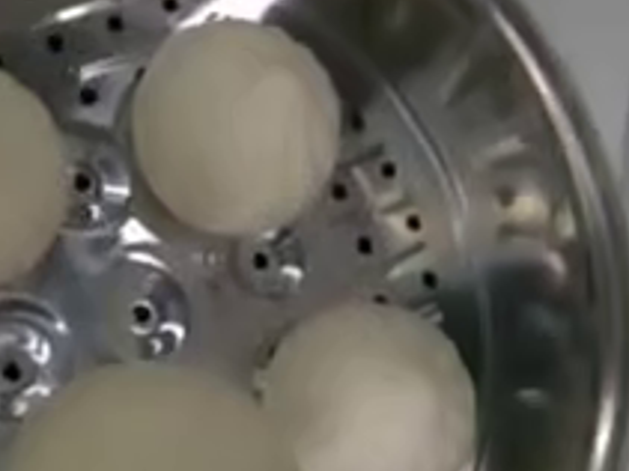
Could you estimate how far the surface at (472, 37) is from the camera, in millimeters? Close to 368 millimeters.
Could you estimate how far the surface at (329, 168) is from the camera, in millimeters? Close to 367 millimeters.
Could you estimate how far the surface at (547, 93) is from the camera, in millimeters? Close to 361 millimeters.
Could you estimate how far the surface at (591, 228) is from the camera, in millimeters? Close to 356 millimeters.
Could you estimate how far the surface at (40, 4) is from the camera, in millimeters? Close to 353 millimeters.
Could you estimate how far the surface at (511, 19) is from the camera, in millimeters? Close to 357 millimeters.
